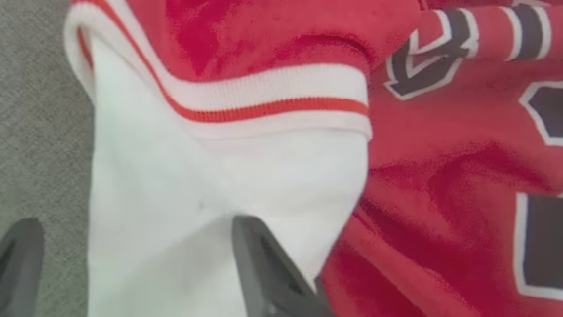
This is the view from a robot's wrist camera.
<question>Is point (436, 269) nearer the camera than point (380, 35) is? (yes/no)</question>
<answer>no</answer>
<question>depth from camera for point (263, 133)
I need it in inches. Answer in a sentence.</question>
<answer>I'd say 4.6 inches.</answer>
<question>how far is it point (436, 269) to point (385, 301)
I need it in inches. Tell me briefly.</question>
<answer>Roughly 0.8 inches in a straight line.</answer>
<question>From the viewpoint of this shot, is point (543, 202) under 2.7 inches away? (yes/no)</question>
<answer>no</answer>
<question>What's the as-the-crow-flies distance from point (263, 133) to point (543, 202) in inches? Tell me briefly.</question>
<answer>About 3.2 inches apart.</answer>
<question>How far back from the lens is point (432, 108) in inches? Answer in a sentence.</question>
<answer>I'd estimate 6.0 inches.</answer>
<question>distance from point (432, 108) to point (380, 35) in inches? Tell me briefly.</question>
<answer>Estimated: 1.3 inches.</answer>
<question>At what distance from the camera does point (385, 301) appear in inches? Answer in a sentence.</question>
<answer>I'd estimate 6.3 inches.</answer>
